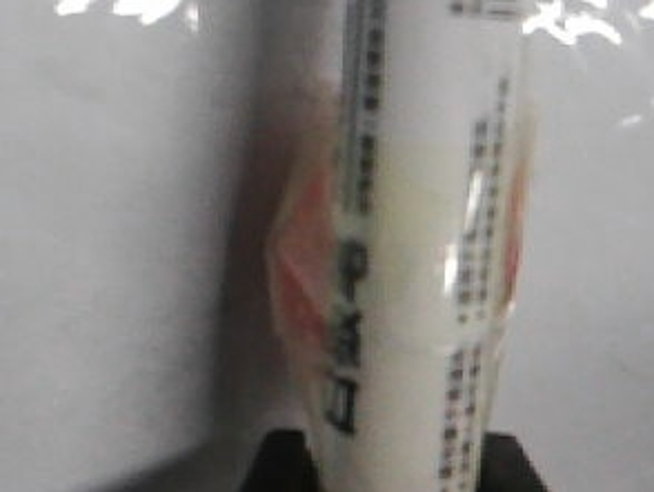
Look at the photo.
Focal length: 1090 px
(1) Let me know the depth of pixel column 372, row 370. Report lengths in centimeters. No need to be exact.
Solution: 10
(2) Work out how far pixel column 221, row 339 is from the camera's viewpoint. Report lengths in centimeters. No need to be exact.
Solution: 13
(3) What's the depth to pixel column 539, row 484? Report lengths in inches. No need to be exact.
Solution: 4
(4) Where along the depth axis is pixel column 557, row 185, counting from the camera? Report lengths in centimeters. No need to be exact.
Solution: 14
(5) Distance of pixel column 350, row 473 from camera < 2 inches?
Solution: no
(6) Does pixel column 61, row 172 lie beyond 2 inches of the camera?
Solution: yes
